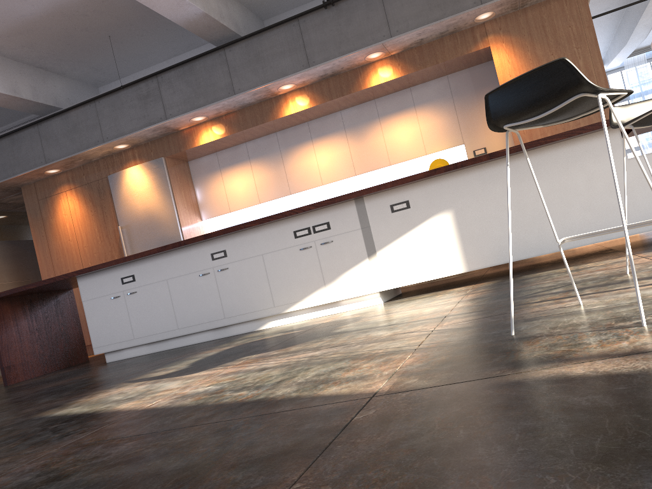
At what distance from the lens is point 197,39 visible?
311 inches

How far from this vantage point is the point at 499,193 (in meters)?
4.41

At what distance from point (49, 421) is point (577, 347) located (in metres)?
2.24

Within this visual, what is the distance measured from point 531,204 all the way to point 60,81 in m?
6.88

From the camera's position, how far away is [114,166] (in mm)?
8003

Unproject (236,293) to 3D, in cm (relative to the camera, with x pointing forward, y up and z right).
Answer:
(514, -34, -103)

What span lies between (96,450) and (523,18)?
244 inches

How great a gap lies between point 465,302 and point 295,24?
4.59m

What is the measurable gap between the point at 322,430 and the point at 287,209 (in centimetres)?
691

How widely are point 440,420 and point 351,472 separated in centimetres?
26

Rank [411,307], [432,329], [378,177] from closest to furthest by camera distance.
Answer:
[432,329] < [411,307] < [378,177]

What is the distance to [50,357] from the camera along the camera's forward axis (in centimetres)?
644

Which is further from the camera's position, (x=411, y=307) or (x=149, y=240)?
(x=149, y=240)

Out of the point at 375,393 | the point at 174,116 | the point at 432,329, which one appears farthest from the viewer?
the point at 174,116

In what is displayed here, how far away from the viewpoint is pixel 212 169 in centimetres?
815

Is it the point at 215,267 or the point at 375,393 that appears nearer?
the point at 375,393

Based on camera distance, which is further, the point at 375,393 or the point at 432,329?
the point at 432,329

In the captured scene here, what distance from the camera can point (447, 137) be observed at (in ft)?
23.4

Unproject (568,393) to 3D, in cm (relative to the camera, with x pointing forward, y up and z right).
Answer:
(114, -28, 44)

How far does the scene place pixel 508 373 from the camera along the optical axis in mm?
1423

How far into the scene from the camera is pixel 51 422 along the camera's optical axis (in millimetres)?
2474

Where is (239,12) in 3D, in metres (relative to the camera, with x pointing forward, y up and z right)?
(7.08, 3.07, -1.40)

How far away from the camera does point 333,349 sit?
265 centimetres
